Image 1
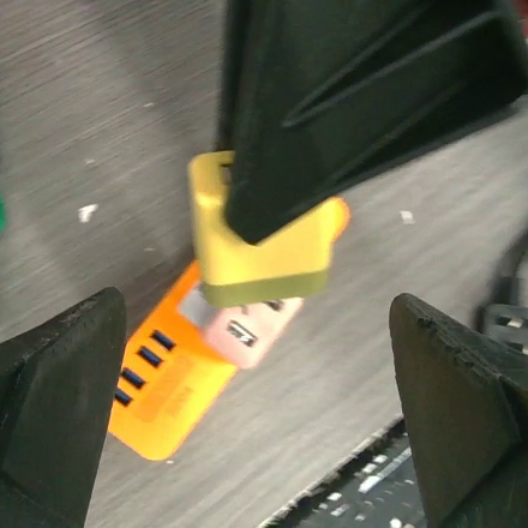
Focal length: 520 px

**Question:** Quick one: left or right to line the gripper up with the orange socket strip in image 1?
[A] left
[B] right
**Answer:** A

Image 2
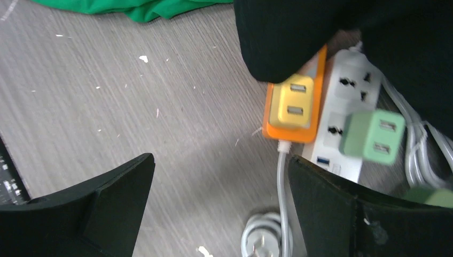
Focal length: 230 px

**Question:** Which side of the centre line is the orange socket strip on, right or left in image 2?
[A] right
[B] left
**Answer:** A

